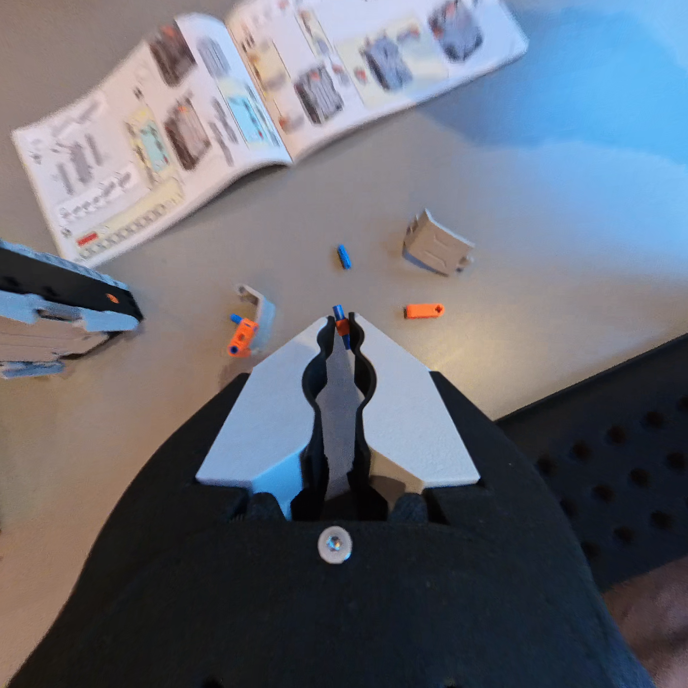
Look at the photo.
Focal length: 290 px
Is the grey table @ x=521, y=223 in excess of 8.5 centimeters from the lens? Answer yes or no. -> Yes
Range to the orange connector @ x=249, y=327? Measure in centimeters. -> The depth is 16.8 centimeters.
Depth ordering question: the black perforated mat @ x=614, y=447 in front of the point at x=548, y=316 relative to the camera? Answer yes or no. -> Yes
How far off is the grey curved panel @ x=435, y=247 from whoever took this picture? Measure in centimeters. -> 18.2 centimeters or so.
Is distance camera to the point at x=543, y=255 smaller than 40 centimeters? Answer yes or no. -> Yes
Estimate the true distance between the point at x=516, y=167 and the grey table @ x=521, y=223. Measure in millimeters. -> Close to 40 millimeters.
